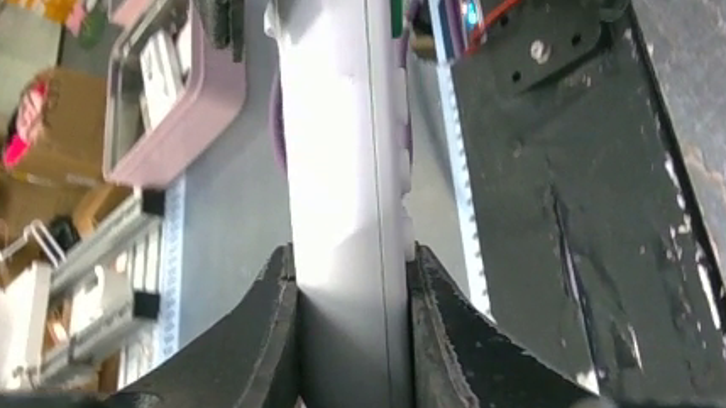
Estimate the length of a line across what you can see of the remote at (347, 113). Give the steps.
True size ~ 1.9 cm
Opposite edges: (283, 118), (403, 109)
Size in pixels = sqrt((403 - 283)**2 + (118 - 109)**2) = 120 px
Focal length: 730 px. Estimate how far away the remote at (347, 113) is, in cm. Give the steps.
Distance from the camera = focal length * true size / size in pixels = 730 * 1.9 / 120 = 11.6 cm
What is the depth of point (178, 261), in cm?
70.2
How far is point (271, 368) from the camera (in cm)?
8.7
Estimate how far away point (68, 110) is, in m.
2.77
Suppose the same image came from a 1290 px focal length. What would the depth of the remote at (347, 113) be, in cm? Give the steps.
Distance from the camera = focal length * true size / size in pixels = 1290 * 1.9 / 120 = 20.4 cm
